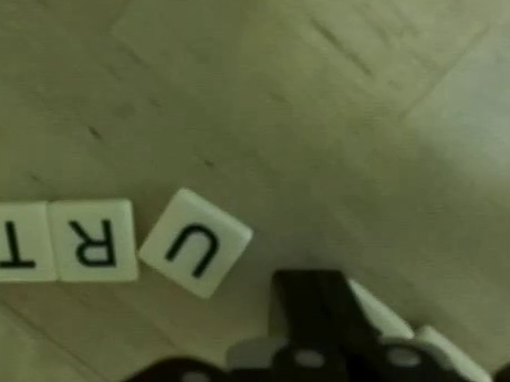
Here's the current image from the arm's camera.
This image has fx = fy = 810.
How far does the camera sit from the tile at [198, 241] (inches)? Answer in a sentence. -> Seen from the camera, the tile at [198, 241] lies at a depth of 6.8 inches.
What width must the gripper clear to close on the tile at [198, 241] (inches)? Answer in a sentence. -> Side to side, the width of the tile at [198, 241] is about 0.7 inches.
